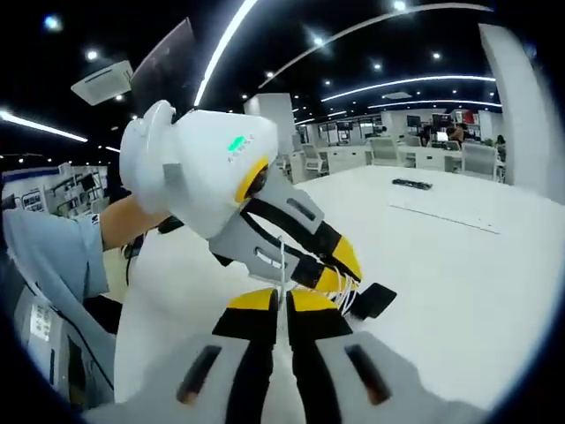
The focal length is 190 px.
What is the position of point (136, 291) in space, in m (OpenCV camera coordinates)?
(-0.257, 0.144, 0.230)

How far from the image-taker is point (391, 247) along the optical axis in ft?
0.81

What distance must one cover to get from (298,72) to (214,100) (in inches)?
93.35

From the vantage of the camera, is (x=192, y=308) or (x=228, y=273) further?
(x=228, y=273)

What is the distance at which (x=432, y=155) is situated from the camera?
4.936ft

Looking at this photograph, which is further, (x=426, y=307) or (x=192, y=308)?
(x=192, y=308)

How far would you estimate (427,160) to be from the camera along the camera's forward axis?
60.24 inches

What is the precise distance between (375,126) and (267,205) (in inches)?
244.90

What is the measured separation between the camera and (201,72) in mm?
2660

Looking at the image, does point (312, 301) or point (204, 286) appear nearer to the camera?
point (312, 301)

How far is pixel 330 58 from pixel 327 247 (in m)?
4.25

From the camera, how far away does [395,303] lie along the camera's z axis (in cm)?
15.3

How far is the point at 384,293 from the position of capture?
0.545 feet

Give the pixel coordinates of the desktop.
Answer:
[459, 265]

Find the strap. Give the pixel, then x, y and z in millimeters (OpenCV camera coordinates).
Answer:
(375, 300), at (100, 96, 161)

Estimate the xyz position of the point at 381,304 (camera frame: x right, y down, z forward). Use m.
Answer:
(0.105, 0.099, 0.155)

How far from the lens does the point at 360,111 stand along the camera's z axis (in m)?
5.00

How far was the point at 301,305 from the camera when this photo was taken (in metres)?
0.09

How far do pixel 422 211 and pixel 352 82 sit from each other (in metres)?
5.22
